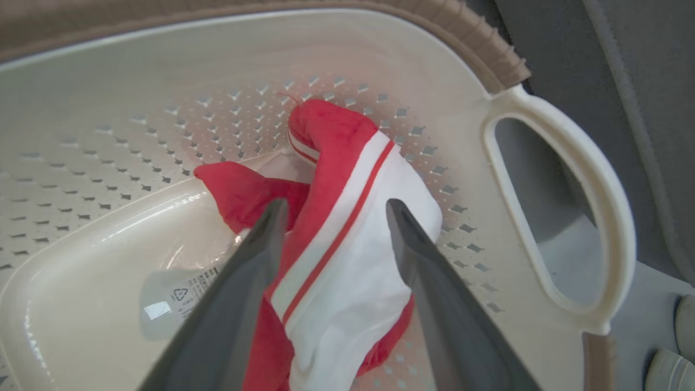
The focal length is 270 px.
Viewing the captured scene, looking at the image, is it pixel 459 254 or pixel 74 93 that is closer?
pixel 74 93

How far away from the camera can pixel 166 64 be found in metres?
0.085

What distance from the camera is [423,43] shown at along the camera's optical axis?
0.344 ft

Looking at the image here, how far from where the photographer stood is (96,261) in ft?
0.572

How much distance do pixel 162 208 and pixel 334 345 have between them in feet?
0.491

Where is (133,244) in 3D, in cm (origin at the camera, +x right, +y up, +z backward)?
(-15.1, -4.0, -18.2)

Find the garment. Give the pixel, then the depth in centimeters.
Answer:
(347, 228), 12.8 centimeters

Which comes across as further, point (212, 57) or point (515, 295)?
point (515, 295)

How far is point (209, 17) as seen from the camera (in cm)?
7.7

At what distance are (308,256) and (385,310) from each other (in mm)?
55

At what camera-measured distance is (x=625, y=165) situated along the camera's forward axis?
0.722ft

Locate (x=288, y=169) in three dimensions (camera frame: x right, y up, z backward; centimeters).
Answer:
(-4.2, 1.2, -18.9)

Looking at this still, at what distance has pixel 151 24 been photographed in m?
0.070

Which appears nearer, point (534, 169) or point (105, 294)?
point (105, 294)

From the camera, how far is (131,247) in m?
0.182

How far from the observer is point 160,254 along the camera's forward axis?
0.618ft

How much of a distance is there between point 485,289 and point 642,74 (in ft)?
0.671

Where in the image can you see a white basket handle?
[607, 184]
